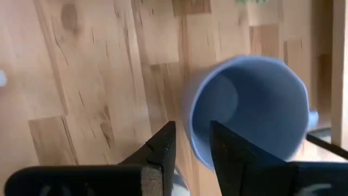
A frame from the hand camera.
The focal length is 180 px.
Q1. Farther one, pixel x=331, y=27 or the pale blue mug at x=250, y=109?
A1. I'd go with pixel x=331, y=27.

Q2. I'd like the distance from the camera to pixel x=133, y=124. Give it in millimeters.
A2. Around 208 mm.

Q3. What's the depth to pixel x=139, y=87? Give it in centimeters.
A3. Around 20.2 cm.

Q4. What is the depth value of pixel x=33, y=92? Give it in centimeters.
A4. Looks like 18.9 cm.

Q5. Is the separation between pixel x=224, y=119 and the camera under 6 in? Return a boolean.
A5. false

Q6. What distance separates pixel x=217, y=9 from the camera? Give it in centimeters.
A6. That's 19.9 cm.

